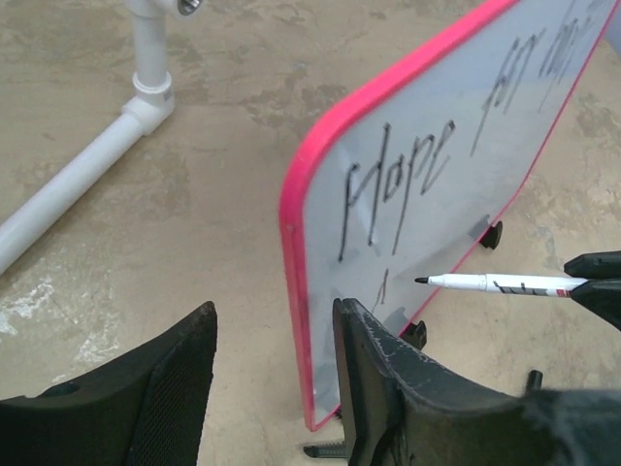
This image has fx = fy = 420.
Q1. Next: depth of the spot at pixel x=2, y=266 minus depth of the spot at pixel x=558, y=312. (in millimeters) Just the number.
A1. -132

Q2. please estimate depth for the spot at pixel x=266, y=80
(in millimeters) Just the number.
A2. 472

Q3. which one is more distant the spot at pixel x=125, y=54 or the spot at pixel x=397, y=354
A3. spot at pixel x=125, y=54

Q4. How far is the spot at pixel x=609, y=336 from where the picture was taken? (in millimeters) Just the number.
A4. 447

